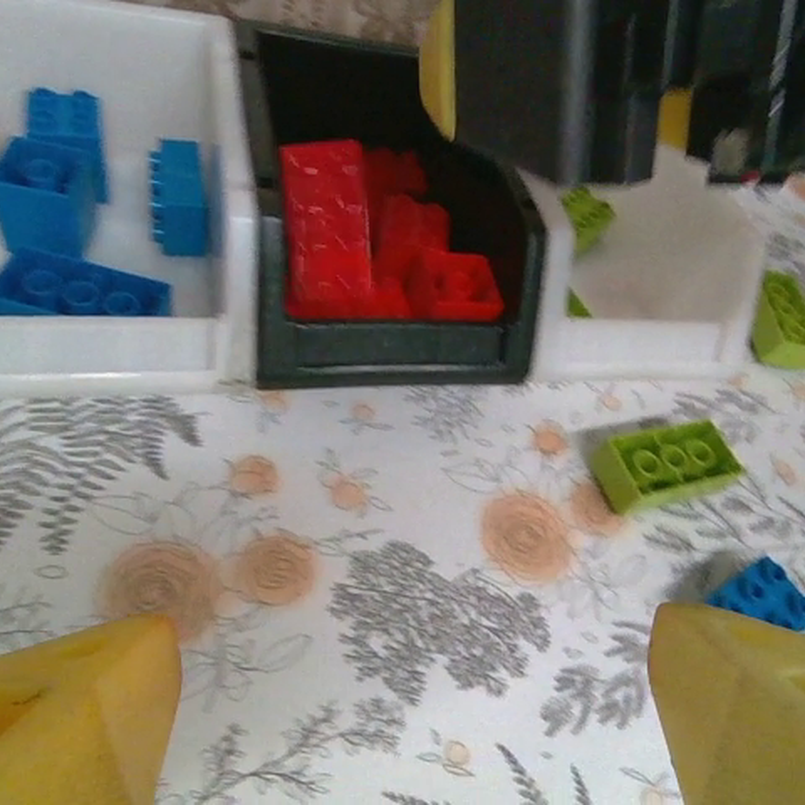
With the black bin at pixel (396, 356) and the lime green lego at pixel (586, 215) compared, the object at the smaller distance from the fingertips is the black bin.
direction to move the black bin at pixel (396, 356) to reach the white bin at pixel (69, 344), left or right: left
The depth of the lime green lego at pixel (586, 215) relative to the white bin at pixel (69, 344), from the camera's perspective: farther.
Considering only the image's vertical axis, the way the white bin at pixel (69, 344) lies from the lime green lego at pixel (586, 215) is down.
